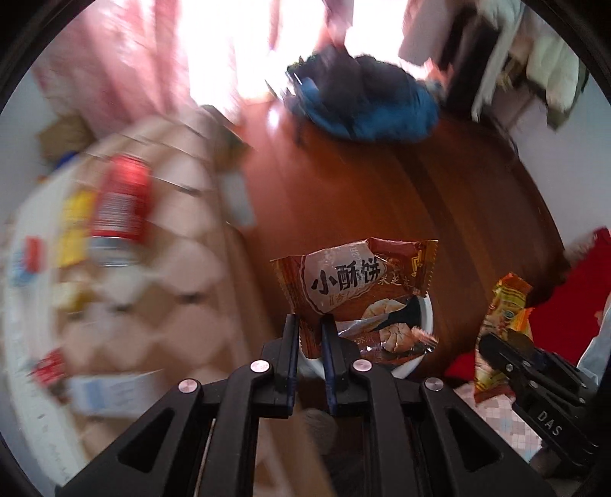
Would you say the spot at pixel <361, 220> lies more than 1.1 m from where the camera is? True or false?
false

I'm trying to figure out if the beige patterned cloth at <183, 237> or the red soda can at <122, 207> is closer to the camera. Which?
the red soda can

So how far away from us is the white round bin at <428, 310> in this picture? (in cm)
37.7 cm

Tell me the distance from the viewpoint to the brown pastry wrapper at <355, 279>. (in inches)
4.5 in

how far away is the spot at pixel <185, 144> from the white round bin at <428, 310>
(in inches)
18.4 in

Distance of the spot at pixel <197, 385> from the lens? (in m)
0.064 m

